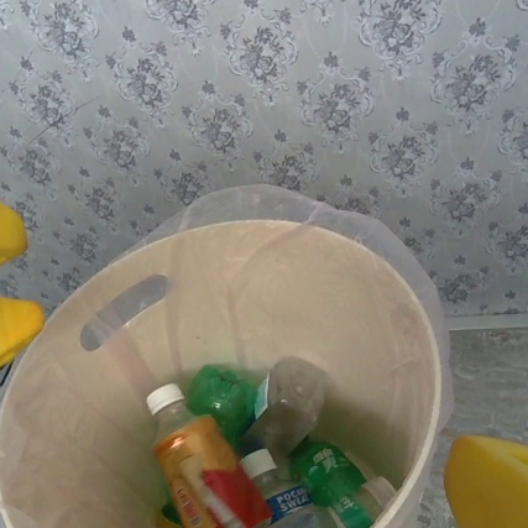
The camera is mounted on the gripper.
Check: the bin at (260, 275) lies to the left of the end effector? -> No
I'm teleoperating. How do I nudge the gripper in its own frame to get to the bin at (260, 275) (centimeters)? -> 4.6 centimetres to the right, 9.2 centimetres down, 28.9 centimetres forward
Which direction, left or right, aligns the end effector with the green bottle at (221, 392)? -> Right
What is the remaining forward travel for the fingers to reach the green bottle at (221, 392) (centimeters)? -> 28.8 centimetres
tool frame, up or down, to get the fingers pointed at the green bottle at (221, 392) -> Down
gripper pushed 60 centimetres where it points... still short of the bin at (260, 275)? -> No
